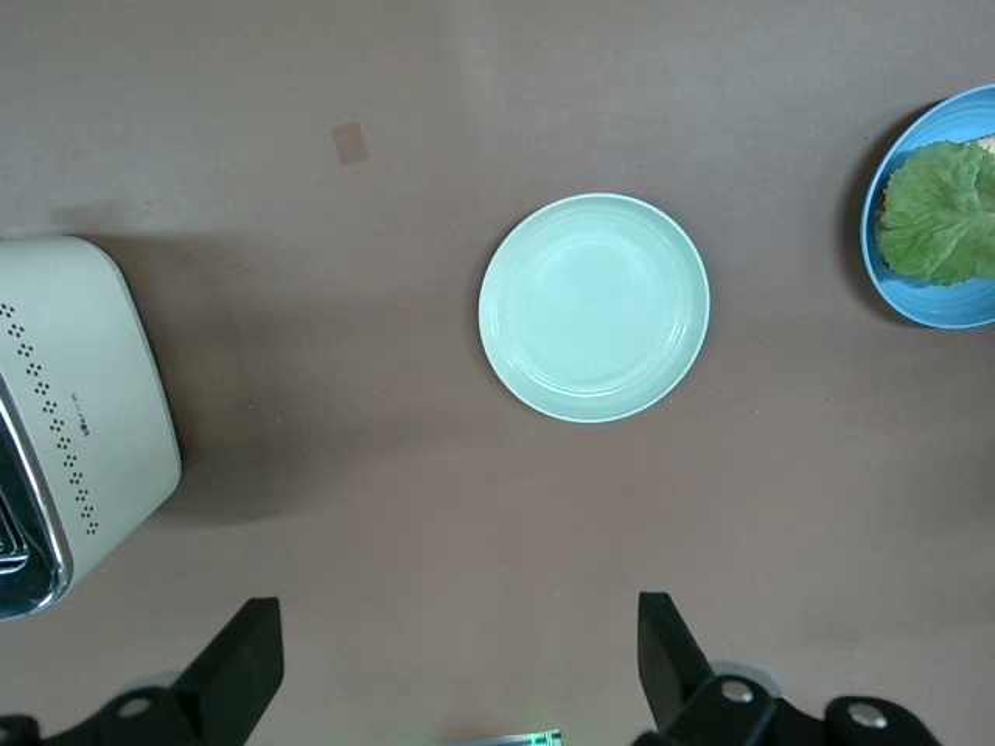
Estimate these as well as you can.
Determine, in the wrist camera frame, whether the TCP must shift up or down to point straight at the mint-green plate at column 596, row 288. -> up
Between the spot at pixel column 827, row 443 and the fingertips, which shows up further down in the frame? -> the fingertips
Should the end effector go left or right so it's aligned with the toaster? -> left
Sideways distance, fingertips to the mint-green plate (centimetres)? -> right: 9.1
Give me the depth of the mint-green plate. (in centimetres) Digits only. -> 52.7
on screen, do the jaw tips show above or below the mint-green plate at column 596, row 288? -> below
